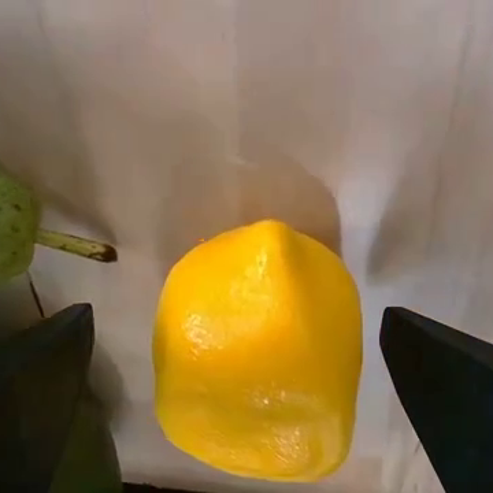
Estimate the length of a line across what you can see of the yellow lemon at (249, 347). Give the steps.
True span: about 4.7 cm
Opposite edges: (154, 337), (361, 360)
Span in the image = sqrt((361 - 154)^2 + (360 - 337)^2) = 208 px
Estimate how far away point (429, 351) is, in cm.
8.7
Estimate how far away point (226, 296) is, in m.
0.095
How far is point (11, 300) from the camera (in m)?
0.147
